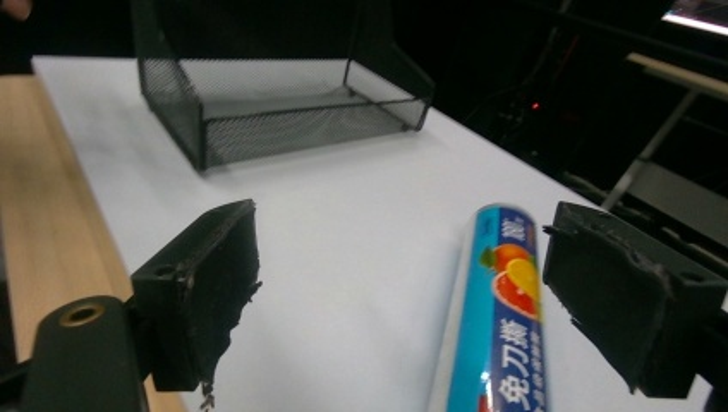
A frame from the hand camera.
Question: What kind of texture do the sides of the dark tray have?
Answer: A fine wire mesh

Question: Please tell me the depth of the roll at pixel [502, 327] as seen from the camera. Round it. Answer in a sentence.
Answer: I'd say 0.20m.

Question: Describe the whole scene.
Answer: A white tabletop holds a dark mesh tray toward the back and a blue cylindrical package with fruit pictures and Chinese writing nearer the camera. Two black gripper fingers reach in from the left and right. The background is mostly dark, with a wooden surface along the left side.

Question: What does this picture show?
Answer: A robot gripper's view of a white table with a blue tube-shaped package and a black wire tray on it.

